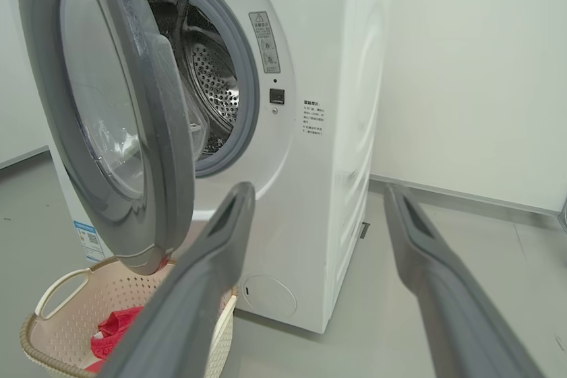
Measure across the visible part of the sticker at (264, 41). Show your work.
True span ≈ 7.5 cm
Endpoints: (257, 12), (273, 72)
Apparent span = √((273 - 257)² + (72 - 12)²) = 62 px
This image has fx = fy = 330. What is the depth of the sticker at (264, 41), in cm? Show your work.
Depth = focal length × true span / apparent span = 330 × 7.5 / 62 = 39.9 cm
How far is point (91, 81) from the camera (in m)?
0.533
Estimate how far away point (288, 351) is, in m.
0.590
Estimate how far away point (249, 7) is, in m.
0.412
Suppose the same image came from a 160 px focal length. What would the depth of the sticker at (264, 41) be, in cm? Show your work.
Depth = focal length × true span / apparent span = 160 × 7.5 / 62 = 19.4 cm
